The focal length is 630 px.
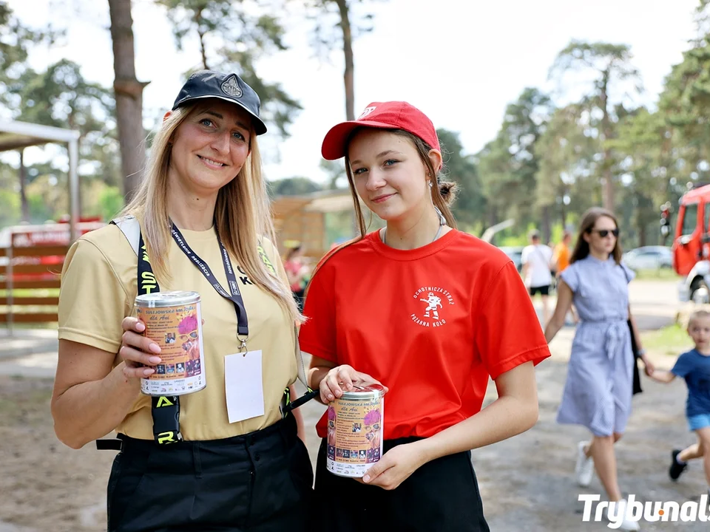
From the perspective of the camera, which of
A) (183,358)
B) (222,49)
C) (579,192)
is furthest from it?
(579,192)

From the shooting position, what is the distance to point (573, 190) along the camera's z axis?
1709 inches

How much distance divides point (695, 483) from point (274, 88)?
14.5 metres

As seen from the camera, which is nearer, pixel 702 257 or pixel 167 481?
pixel 167 481

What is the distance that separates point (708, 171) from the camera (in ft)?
109

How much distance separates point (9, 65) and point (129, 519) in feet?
37.5

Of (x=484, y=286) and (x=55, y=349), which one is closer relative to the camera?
(x=484, y=286)

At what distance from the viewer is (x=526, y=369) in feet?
5.64

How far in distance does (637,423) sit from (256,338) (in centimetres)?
514

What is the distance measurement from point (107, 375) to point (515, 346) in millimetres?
1054

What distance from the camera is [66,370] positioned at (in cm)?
165

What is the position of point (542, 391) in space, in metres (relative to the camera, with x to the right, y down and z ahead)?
(2.12, 1.43, 7.14)

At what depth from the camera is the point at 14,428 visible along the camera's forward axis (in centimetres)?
581

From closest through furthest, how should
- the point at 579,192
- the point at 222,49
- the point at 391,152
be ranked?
the point at 391,152, the point at 222,49, the point at 579,192

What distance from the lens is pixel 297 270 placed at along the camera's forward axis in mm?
10293

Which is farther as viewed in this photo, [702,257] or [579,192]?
[579,192]

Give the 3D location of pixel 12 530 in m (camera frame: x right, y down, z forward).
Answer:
(-1.98, 1.53, 3.71)

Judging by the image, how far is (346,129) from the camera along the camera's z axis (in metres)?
1.87

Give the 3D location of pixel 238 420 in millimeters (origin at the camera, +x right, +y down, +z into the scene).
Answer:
(-327, 433, 1785)

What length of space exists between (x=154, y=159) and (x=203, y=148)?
15 centimetres

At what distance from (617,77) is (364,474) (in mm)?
31768

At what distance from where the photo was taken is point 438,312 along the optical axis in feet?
5.73

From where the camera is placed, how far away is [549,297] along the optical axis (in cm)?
1941
